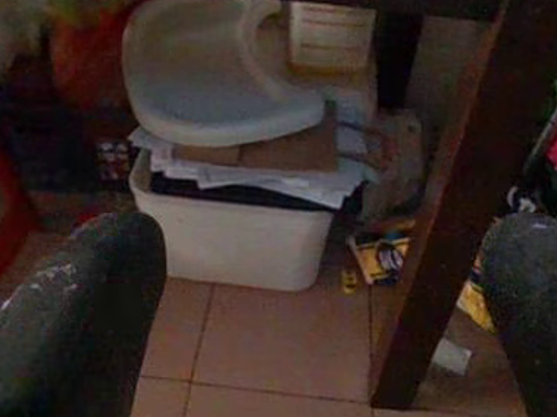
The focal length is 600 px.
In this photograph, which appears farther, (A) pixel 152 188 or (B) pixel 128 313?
(A) pixel 152 188

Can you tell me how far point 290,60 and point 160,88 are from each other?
21.8 centimetres

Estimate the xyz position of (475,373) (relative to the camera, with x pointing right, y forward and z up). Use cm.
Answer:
(30.7, 92.8, -25.8)

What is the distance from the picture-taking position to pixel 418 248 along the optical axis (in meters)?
0.668

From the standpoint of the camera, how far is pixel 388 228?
96.1cm

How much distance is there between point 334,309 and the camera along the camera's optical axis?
3.280 feet

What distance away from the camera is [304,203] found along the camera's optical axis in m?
0.882

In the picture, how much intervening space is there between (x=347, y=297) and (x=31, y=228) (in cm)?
56.3

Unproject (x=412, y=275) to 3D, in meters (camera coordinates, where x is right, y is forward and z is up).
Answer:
(0.155, 0.691, -0.077)

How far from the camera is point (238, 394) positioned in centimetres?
88.9

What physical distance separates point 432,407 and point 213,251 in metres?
0.409

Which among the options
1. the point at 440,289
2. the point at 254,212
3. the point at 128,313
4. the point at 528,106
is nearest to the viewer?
the point at 128,313

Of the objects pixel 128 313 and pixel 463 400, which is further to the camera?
pixel 463 400

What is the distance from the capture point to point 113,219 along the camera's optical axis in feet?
0.290

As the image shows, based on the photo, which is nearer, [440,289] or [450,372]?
[440,289]

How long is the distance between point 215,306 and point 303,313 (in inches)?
5.73

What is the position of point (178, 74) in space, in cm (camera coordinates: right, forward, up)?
(-15.4, 93.9, 20.8)

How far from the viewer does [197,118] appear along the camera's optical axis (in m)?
0.878

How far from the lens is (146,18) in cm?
90.1

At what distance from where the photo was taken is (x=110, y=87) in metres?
1.020

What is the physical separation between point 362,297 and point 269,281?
0.524 ft

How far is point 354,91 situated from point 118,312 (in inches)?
36.47

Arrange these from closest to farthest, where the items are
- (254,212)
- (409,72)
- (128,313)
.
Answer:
(128,313)
(254,212)
(409,72)
